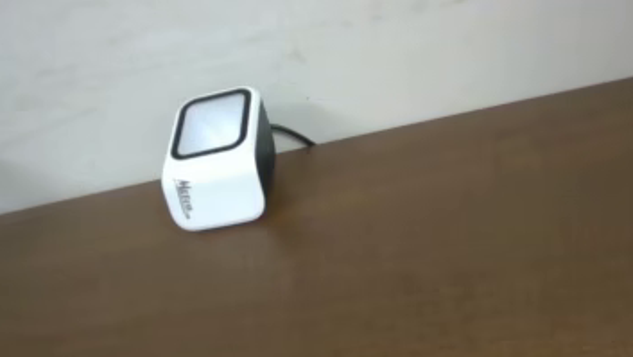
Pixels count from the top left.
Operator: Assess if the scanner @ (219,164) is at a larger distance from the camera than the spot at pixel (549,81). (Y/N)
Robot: N.
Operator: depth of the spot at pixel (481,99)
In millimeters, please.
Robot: 608 millimeters.
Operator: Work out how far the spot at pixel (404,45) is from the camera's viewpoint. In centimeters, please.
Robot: 58.9 centimeters.
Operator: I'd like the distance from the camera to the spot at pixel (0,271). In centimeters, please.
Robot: 56.9 centimeters.
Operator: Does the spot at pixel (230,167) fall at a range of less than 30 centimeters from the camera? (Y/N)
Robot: N.
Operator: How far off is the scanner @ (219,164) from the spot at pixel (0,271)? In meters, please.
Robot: 0.258 meters.
